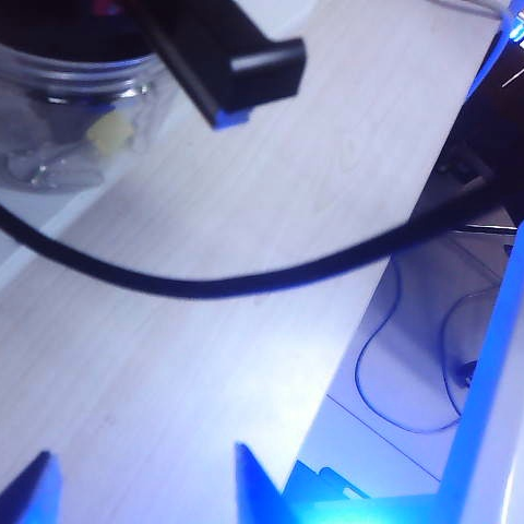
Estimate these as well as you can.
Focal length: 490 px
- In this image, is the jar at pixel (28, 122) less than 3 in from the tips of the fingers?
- No.
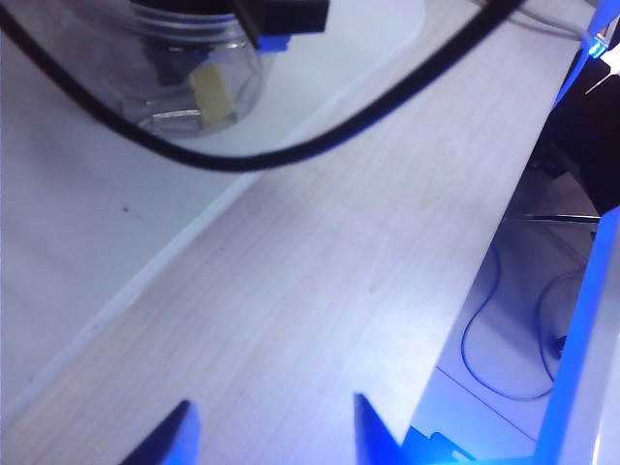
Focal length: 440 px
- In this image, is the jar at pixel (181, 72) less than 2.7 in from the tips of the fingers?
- No.
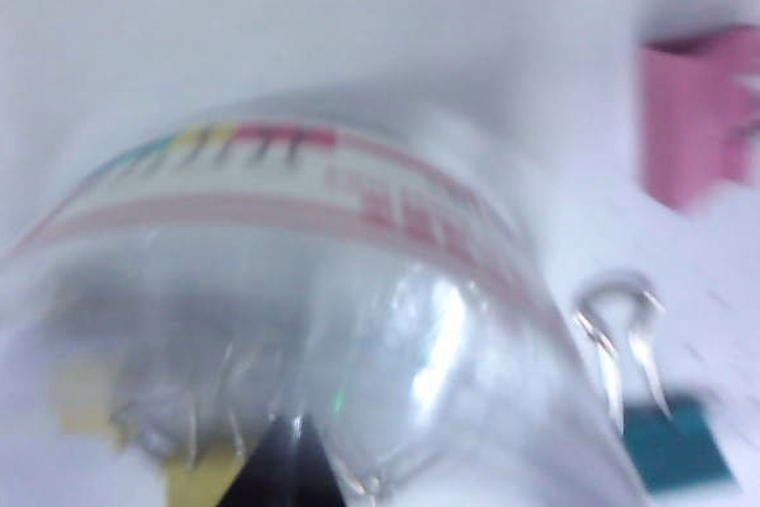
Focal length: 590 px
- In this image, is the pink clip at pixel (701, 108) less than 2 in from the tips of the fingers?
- No.
